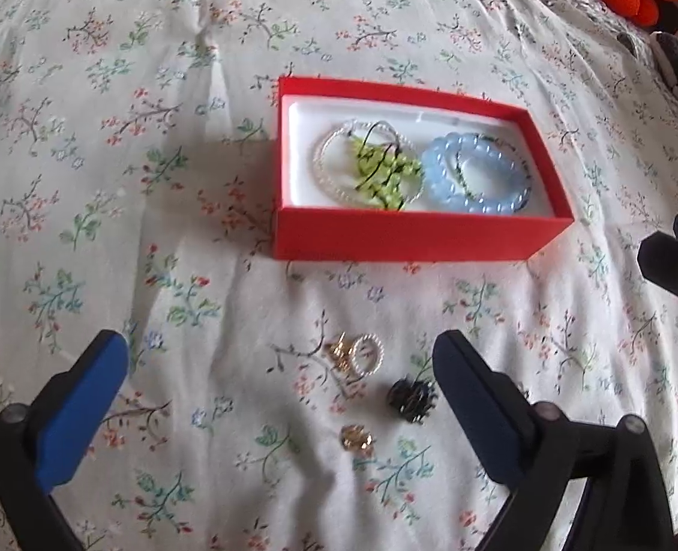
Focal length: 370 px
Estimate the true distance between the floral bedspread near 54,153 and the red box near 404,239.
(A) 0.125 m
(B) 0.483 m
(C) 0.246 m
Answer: C
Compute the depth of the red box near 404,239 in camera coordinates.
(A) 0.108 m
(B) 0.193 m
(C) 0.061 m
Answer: B
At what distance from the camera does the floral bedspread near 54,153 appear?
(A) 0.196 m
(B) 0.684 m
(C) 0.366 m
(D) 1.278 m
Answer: A
